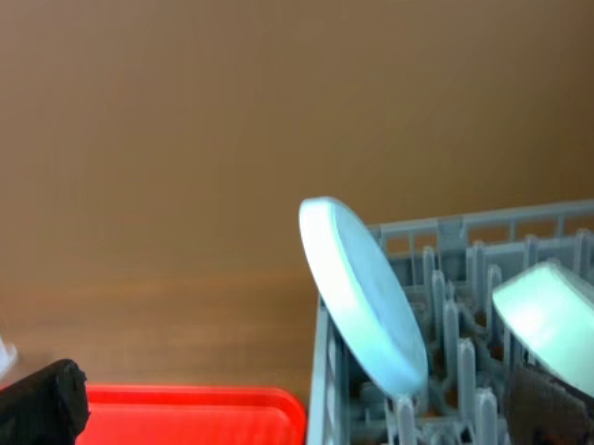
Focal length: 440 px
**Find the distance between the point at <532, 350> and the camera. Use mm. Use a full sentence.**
The estimated depth of the point at <532, 350> from the camera is 313 mm.

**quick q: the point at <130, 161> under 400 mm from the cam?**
no

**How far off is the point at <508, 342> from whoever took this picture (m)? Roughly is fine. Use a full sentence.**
The point at <508, 342> lies at roughly 0.39 m from the camera.

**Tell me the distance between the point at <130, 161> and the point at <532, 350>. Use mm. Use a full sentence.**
From the point at <130, 161> to the point at <532, 350> it is 566 mm.

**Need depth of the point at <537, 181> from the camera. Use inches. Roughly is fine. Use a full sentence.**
Measured from the camera, the point at <537, 181> is 23 in away.

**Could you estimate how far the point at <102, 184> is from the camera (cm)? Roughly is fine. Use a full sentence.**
The point at <102, 184> lies at roughly 67 cm from the camera.

